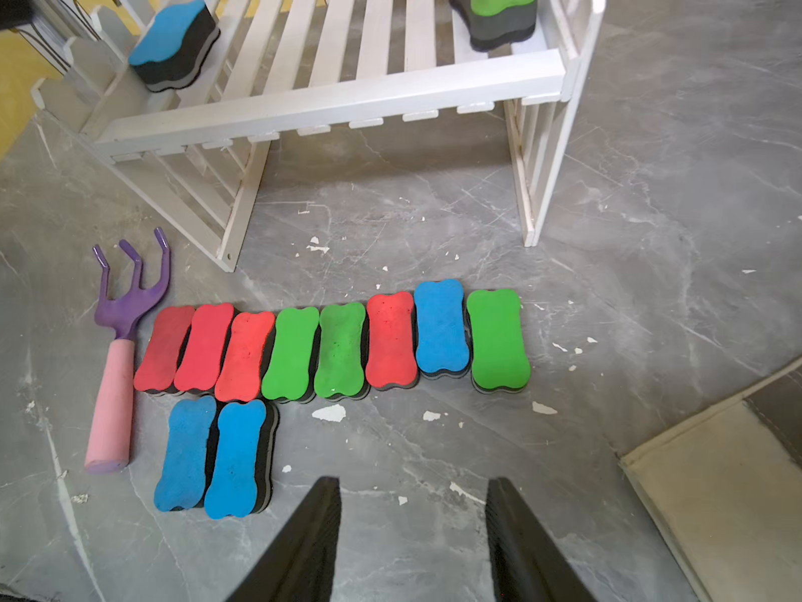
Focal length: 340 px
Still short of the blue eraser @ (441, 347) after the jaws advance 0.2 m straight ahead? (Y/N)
N
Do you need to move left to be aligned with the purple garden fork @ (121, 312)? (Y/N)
Y
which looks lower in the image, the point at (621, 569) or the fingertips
the point at (621, 569)
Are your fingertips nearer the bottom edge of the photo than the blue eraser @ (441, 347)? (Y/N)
Y
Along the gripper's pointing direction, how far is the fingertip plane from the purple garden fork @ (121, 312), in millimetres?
216 mm
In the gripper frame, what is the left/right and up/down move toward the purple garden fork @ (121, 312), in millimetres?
left 271 mm; down 61 mm
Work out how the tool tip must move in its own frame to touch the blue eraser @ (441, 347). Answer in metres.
right 0.024 m; down 0.049 m; forward 0.145 m
